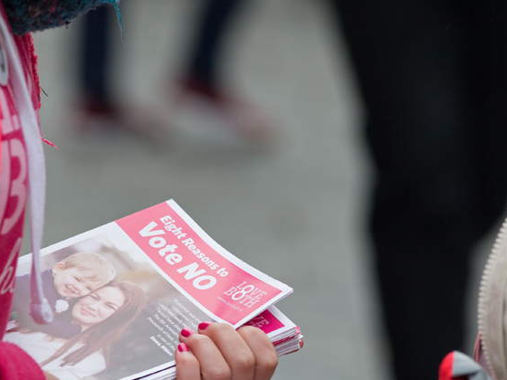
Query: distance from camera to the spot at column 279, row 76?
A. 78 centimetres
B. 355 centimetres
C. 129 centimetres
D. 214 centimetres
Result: B
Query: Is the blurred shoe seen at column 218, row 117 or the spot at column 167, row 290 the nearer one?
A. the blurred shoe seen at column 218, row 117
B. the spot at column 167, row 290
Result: B
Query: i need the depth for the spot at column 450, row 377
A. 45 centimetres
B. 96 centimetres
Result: B
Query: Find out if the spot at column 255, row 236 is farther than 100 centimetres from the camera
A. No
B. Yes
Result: B
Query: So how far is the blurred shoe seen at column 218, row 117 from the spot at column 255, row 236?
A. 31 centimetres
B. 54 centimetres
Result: B
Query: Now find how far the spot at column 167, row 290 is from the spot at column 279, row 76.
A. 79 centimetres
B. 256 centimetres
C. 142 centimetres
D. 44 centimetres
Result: B
